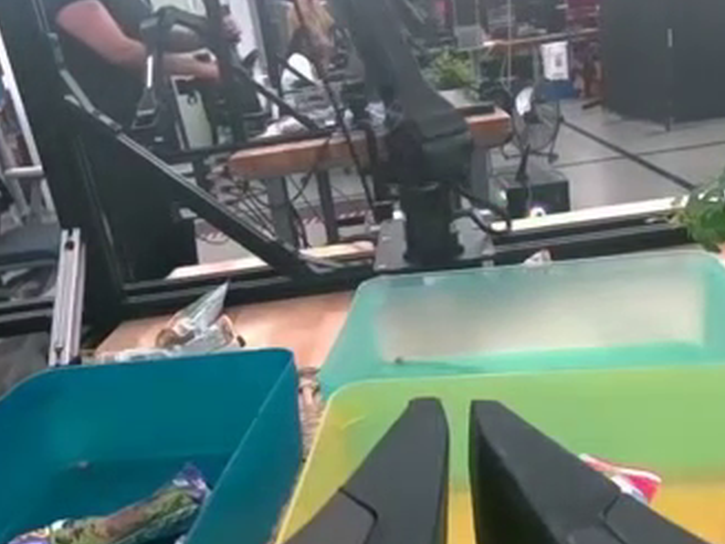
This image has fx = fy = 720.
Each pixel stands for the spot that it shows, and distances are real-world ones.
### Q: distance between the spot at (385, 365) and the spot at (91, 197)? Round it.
My estimate is 39cm.

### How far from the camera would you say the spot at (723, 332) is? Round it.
Close to 46cm.

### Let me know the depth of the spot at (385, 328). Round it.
I'd estimate 56cm.

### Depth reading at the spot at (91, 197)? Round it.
Its depth is about 76cm.

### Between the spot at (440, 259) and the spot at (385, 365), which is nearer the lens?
Looks like the spot at (385, 365).

